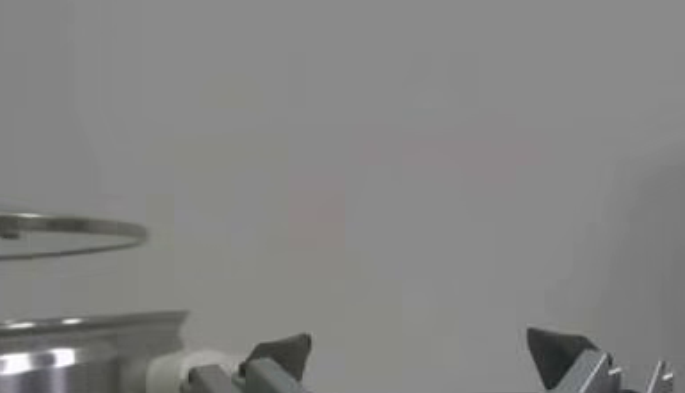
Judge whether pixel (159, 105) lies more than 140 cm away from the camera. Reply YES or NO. NO
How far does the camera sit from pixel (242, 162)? About 67.9 cm
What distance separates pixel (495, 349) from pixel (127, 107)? About 49.4 cm
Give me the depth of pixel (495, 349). About 63.8 cm
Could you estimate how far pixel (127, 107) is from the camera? About 68.9 cm
